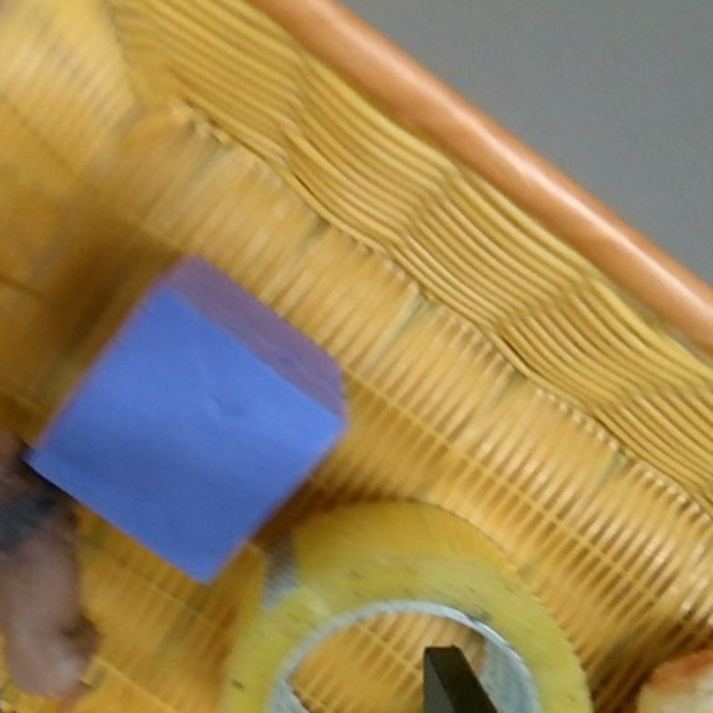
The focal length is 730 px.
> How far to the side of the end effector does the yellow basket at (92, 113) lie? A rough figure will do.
Left 37 mm
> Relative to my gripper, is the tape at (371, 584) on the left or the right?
Right
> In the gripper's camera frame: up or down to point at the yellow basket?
Up
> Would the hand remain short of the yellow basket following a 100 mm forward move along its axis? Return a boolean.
False
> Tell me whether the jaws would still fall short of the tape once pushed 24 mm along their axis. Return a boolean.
True
